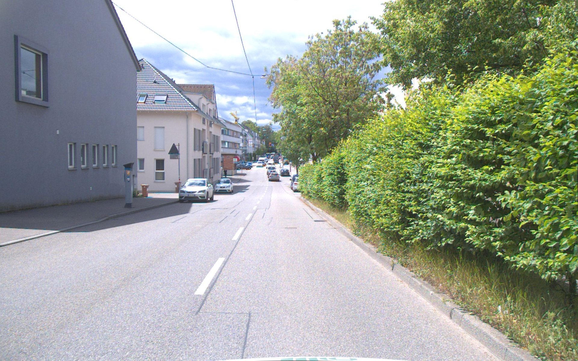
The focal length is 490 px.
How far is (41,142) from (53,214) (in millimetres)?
3867

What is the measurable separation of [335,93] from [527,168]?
1996cm

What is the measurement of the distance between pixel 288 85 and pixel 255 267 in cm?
2095

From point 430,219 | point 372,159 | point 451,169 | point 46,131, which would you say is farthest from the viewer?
point 46,131

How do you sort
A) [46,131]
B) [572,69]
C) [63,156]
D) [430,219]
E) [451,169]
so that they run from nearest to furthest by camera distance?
[572,69] < [451,169] < [430,219] < [46,131] < [63,156]

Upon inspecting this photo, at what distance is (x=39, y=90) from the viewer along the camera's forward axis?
21.0 meters

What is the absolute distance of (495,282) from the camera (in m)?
5.39

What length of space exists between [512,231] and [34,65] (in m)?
21.1

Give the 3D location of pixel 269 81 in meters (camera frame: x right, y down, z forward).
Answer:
(-1.65, -6.18, 32.83)

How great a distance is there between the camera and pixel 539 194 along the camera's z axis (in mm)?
4038

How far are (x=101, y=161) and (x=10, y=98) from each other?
976cm

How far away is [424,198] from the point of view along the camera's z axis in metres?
6.81

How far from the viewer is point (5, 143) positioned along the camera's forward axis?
58.5 feet

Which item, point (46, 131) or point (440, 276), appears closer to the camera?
point (440, 276)

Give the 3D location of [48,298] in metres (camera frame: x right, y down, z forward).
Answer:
(-3.22, 1.52, 6.40)

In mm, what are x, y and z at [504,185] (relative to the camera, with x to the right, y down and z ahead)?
(2128, 73, 4907)

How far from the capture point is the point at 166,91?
48.3m

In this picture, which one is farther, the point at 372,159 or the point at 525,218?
the point at 372,159

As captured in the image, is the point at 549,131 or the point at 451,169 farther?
the point at 451,169

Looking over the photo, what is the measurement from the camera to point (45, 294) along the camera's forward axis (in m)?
6.37

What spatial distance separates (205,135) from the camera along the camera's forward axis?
185 feet

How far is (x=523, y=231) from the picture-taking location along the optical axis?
4.77 m

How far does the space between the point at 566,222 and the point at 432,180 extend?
125 inches
